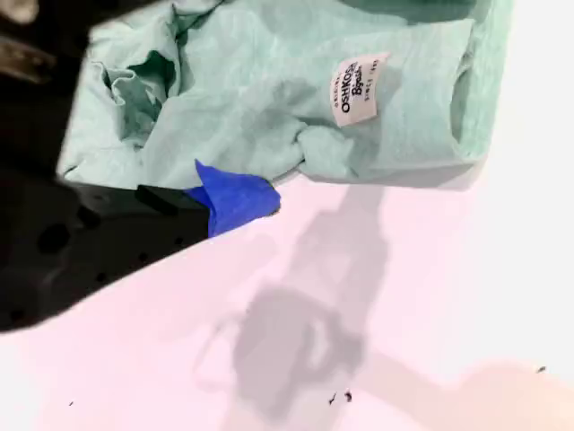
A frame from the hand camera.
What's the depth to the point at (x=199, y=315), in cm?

Around 18.3 cm.

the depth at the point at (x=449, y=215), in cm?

Around 14.1 cm.

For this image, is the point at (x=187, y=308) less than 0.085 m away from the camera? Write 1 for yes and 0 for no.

0

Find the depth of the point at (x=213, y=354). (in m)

Around 0.174 m.

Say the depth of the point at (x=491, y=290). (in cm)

Around 12.9 cm.

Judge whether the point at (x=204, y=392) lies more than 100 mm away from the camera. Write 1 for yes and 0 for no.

1

